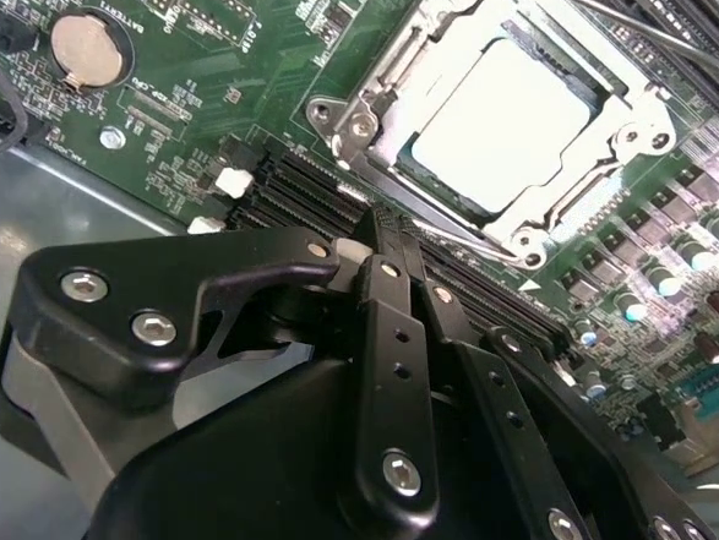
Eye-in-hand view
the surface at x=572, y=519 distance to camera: 7 centimeters
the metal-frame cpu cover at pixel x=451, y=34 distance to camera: 13 centimeters
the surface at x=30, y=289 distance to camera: 6 centimeters
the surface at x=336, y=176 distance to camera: 16 centimeters
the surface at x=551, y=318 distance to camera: 20 centimeters
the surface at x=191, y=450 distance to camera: 6 centimeters
